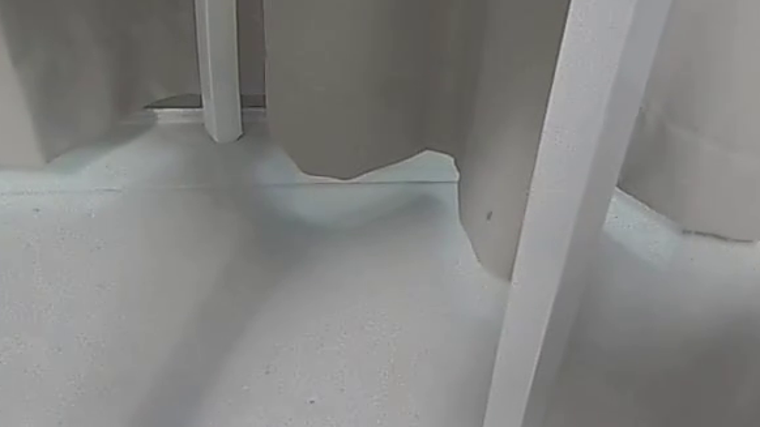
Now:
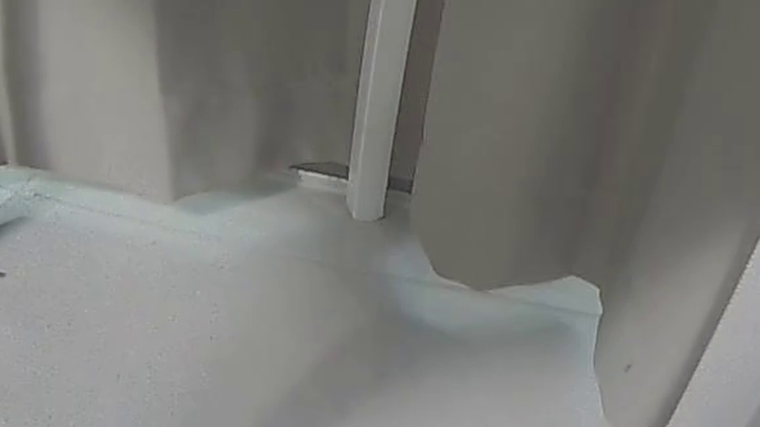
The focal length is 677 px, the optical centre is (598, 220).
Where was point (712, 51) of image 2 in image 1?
out of view
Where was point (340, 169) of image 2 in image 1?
[193, 99]
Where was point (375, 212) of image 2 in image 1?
[235, 131]
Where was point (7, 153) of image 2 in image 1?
out of view
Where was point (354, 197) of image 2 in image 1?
[212, 123]
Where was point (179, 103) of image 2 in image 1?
[33, 71]
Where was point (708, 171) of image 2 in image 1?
[522, 31]
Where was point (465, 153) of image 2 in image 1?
[308, 57]
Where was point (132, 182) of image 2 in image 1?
[3, 157]
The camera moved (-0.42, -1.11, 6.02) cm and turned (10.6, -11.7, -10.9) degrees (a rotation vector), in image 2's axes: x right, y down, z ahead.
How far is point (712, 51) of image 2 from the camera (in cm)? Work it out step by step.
Match in image 1: out of view, so can't triangulate
Depth ~ 32.9 cm
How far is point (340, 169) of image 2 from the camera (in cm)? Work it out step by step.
Match in image 1: (193, 99)
Lens distortion: too large to triangulate
Depth ~ 54.8 cm
